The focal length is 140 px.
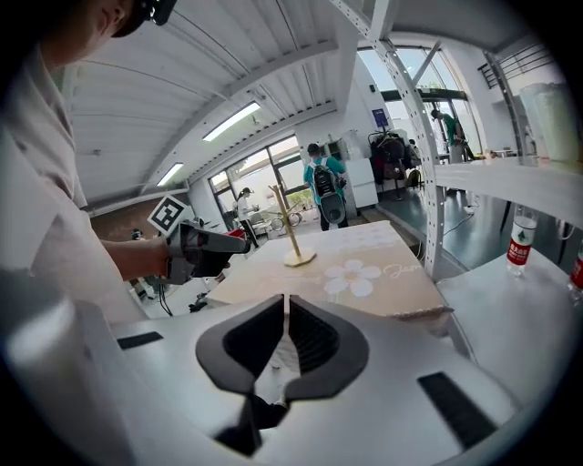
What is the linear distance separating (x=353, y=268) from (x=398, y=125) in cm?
429.8

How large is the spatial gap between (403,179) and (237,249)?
3.460m

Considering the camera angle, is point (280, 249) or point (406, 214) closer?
point (280, 249)

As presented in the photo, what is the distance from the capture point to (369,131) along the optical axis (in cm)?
263.2

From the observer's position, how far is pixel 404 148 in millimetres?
2137

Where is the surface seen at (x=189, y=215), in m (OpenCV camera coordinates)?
(-0.192, -0.026, 0.225)

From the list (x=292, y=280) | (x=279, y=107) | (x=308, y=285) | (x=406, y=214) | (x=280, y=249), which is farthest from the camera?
(x=279, y=107)

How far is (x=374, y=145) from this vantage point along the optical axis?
8.446 ft

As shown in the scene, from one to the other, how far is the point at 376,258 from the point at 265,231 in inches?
141.41

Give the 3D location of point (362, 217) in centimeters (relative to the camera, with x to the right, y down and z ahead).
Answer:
(156.7, -26.6, 281.8)

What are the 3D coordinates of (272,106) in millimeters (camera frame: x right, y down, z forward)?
(-380, -2619, 2362)

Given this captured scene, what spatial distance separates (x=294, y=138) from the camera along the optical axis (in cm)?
341.6

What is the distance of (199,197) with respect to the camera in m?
4.601

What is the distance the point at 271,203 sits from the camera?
375.2 centimetres

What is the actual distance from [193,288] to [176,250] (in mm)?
2912

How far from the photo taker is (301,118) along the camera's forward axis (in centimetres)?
290.6

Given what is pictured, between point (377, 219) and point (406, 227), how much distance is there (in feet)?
2.135

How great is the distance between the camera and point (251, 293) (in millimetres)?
473

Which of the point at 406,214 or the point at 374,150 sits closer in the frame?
the point at 406,214

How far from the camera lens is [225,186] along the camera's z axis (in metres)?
4.418

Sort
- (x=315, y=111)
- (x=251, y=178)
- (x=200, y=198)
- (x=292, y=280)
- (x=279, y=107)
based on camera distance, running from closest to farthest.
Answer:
(x=292, y=280), (x=279, y=107), (x=315, y=111), (x=251, y=178), (x=200, y=198)

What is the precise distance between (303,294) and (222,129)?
2.872m

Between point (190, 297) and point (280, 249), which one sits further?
point (190, 297)
